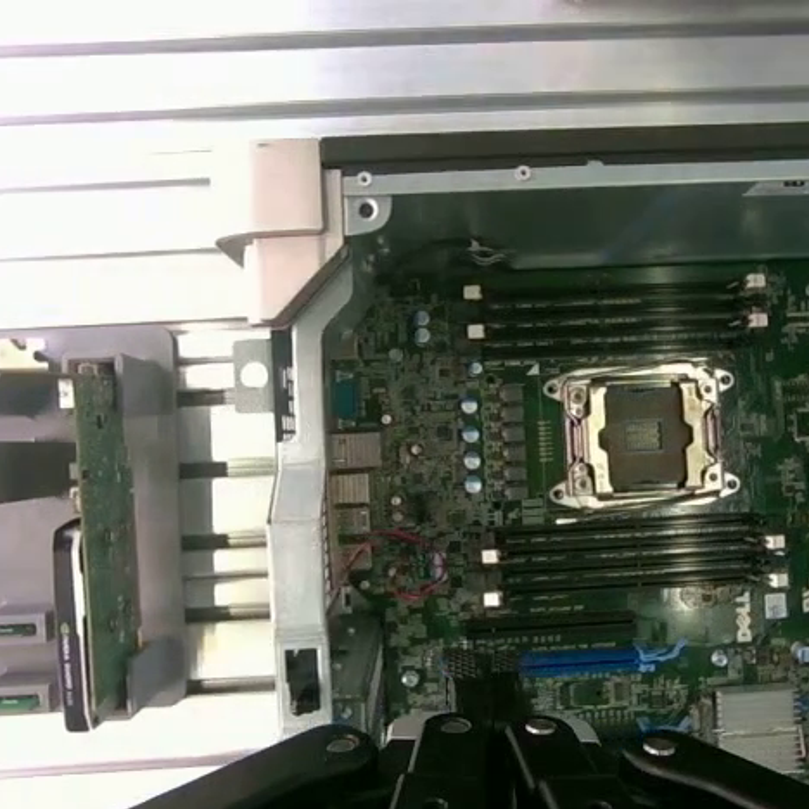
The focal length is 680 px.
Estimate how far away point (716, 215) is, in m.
0.281
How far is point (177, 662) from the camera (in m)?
0.368
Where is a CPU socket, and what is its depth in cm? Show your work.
Pixel: (643, 427)
Endpoints: (566, 441), (719, 431)
Span in the image = √((719 - 566)² + (441 - 431)²) = 153 px
Real span ≈ 8.2 cm
Distance from the camera = focal length × real span / span in the image = 680 × 8.2 / 153 = 36.4 cm
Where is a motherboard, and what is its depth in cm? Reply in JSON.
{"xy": [581, 457], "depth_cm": 35.6}
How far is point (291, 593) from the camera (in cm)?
20.9
